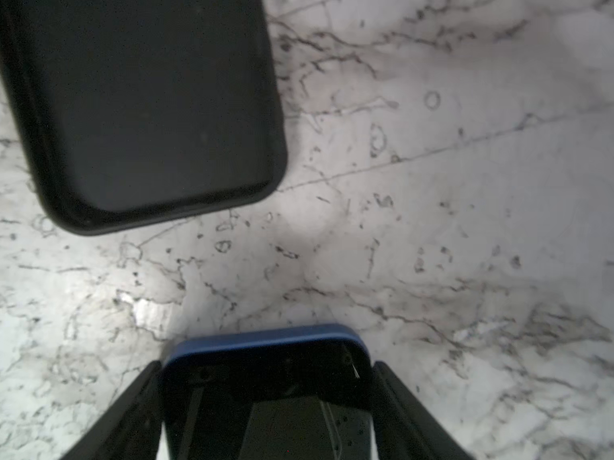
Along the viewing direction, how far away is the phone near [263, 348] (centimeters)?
8.9 cm.
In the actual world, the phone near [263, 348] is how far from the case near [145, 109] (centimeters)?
8.1 cm.
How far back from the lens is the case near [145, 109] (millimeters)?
77 mm.
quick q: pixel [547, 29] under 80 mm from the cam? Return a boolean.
False
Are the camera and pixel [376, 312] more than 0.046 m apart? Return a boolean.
True
